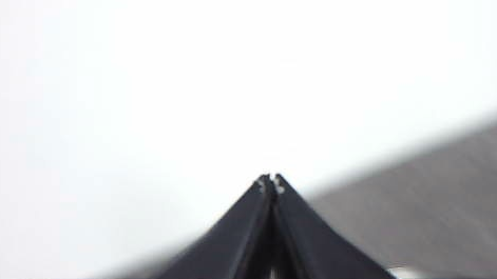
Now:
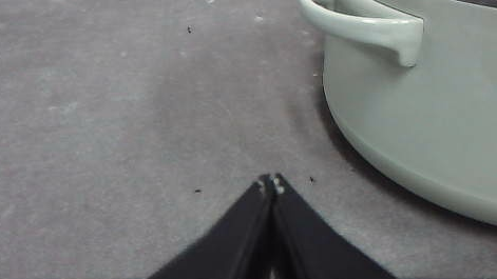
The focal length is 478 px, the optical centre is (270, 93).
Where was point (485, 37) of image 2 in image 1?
out of view
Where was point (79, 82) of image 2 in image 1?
out of view
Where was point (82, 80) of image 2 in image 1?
out of view
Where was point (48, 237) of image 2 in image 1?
out of view
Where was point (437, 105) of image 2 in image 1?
out of view
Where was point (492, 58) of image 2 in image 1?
out of view
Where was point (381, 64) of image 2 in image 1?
out of view
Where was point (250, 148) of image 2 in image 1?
out of view
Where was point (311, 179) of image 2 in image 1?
out of view
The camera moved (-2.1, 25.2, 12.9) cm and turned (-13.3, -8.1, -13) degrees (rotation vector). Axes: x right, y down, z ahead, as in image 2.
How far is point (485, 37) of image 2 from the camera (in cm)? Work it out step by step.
In image 1: out of view, so can't triangulate
Depth by eye: about 20.2 cm
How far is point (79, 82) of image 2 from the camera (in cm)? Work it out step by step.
In image 1: out of view, so can't triangulate
Depth by eye: about 42.7 cm
